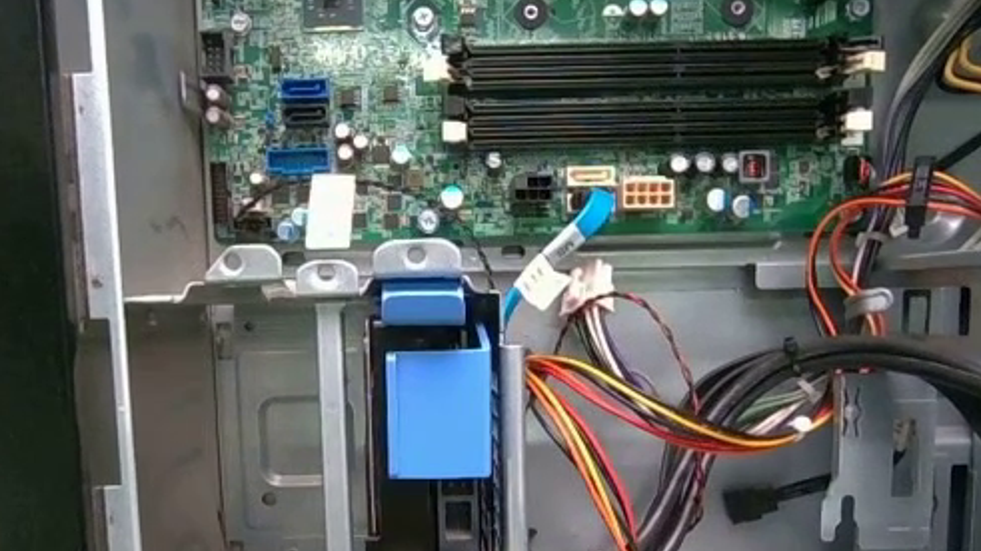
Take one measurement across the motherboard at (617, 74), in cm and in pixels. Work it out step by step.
Physical size ≈ 23.5 cm
Edge pixels: (200, 74), (866, 74)
Size in pixels = 866 − 200 = 666 px
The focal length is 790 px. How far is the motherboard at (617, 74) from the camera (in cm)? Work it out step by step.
Depth = focal length × physical size ÷ size in pixels = 790 × 23.5 ÷ 666 = 27.9 cm
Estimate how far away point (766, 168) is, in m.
0.28
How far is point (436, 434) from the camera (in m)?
0.16
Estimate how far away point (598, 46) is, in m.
0.28
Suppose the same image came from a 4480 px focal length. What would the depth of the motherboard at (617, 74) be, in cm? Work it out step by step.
Depth = focal length × physical size ÷ size in pixels = 4480 × 23.5 ÷ 666 = 158.1 cm
